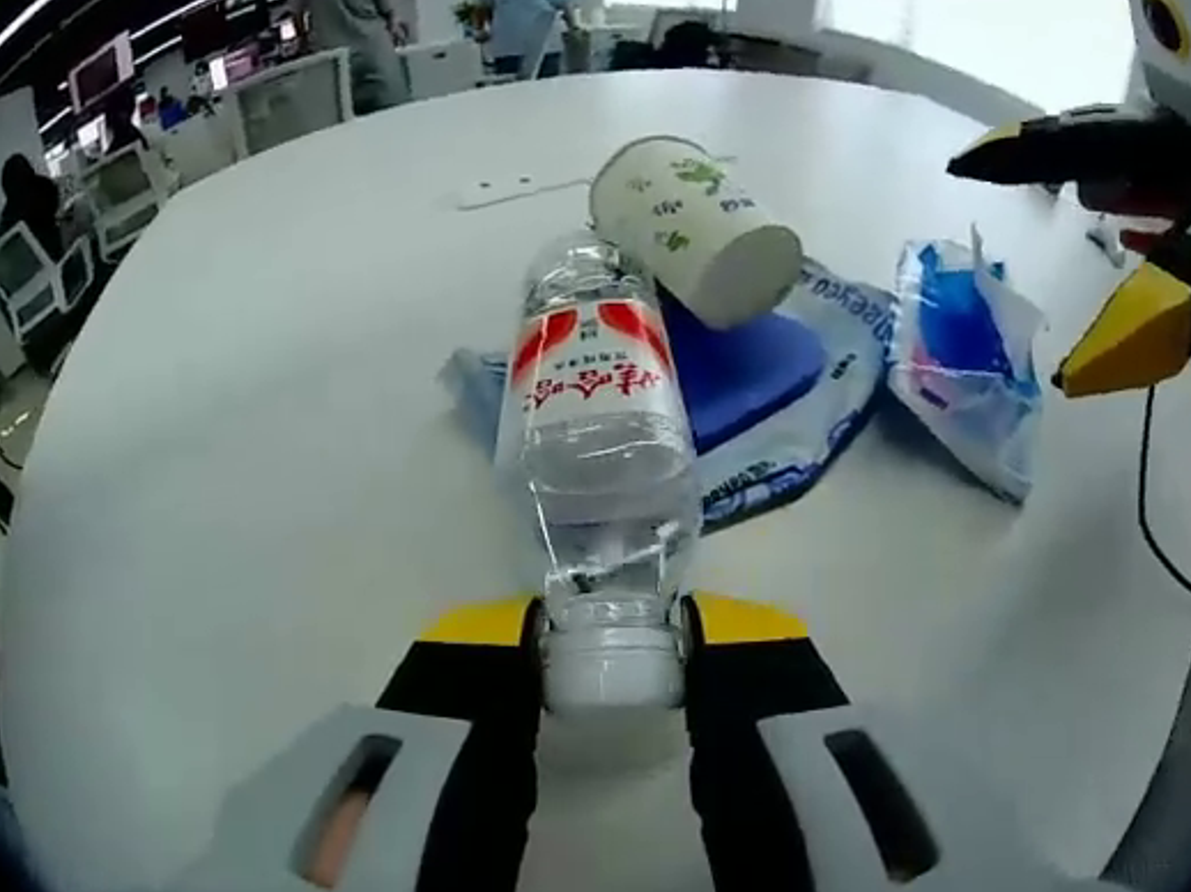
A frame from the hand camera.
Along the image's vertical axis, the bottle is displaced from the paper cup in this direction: down.
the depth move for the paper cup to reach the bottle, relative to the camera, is closer
